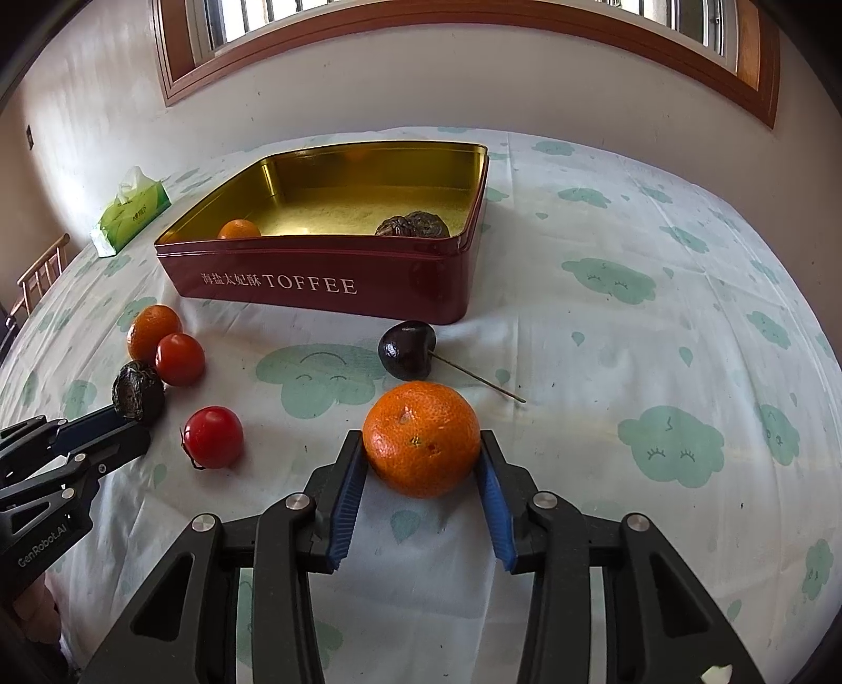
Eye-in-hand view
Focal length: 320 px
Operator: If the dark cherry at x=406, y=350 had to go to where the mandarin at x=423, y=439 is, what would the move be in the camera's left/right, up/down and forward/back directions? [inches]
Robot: Right by 0.3 inches / down by 1.1 inches / back by 1.7 inches
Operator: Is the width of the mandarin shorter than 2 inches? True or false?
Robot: True
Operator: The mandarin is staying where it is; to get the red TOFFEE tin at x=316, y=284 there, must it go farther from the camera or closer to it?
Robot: Closer
